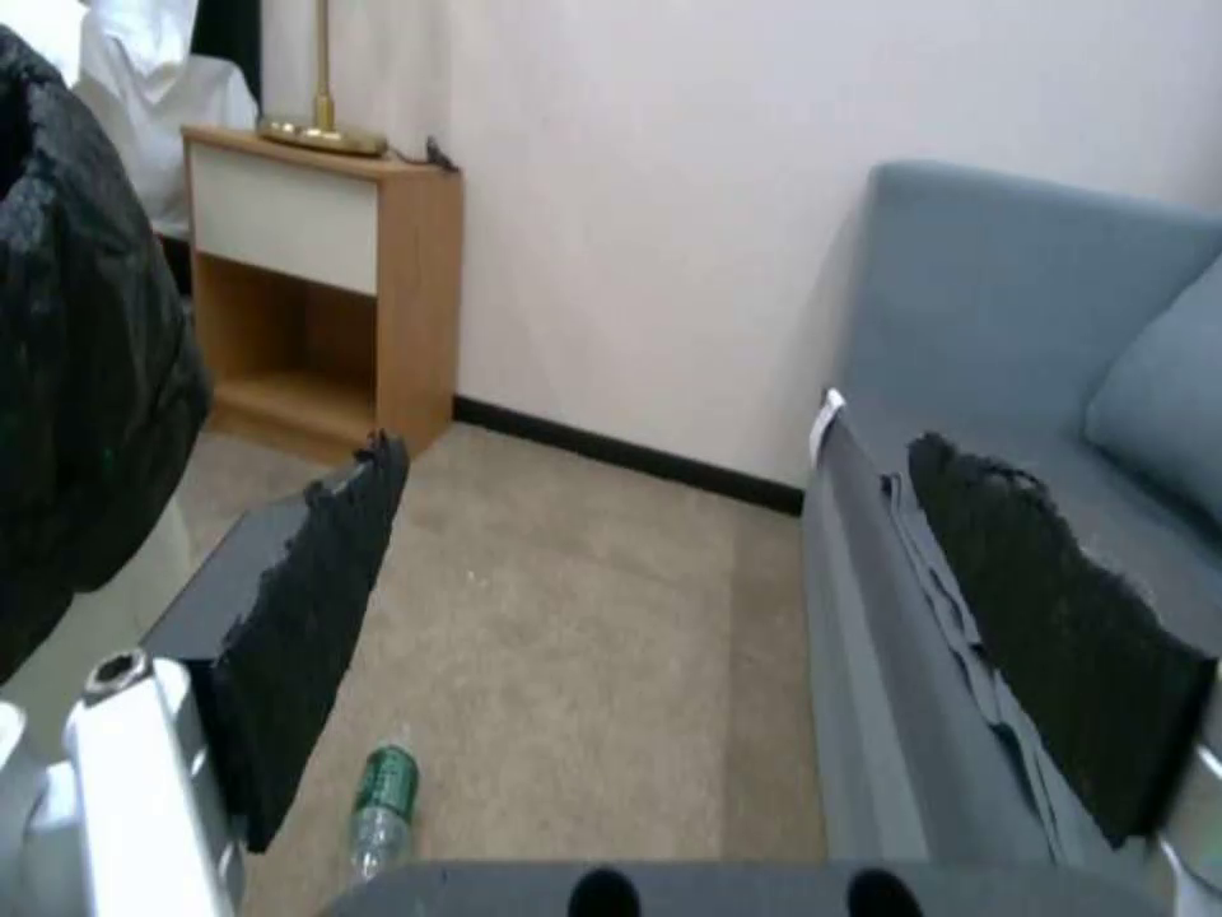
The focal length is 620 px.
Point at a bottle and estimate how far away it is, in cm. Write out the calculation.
Pixel: (378, 796)
Edge pixels: (352, 811), (413, 817)
Size in the image = √((413 − 352)² + (817 − 811)²) = 61 px
Real size ≈ 5.7 cm
Distance from the camera = focal length × real size ÷ size in the image = 620 × 5.7 ÷ 61 = 57.9 cm
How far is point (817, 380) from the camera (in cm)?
129.2
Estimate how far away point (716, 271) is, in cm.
128.9
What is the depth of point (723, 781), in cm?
76.7
